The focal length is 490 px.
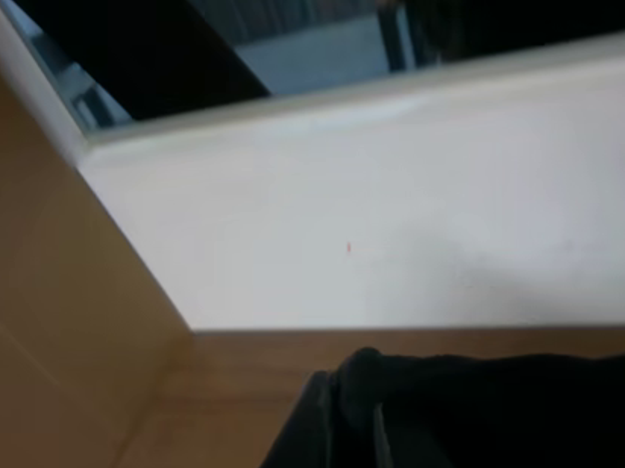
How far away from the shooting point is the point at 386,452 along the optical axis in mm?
64

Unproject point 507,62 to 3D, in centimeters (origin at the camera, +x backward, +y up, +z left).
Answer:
(-49.7, 18.0, -20.5)

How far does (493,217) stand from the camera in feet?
1.908

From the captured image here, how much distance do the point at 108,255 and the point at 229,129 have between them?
28.9 cm

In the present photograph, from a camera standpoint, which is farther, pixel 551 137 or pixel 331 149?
pixel 331 149

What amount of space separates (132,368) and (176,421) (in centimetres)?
10.5

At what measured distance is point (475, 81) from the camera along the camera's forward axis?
498 millimetres

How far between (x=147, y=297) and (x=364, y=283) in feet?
1.163

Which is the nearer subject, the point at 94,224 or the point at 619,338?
the point at 619,338

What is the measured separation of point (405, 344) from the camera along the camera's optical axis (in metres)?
0.737

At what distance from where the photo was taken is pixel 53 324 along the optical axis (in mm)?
661

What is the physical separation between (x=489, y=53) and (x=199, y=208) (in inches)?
16.99

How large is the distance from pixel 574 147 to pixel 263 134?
1.160 feet

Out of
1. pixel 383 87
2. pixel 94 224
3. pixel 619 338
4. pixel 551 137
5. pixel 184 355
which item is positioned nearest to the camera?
pixel 551 137

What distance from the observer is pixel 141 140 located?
66.4cm

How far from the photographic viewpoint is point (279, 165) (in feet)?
2.047

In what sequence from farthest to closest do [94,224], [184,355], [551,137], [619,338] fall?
[184,355]
[94,224]
[619,338]
[551,137]

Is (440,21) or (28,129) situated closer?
(440,21)

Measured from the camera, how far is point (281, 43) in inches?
22.22

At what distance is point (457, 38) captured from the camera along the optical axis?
507mm

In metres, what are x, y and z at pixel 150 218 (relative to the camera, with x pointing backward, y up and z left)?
(-0.753, 0.023, 0.237)

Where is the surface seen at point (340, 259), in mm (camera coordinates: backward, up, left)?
(-699, -36, -41)

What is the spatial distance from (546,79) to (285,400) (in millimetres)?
548
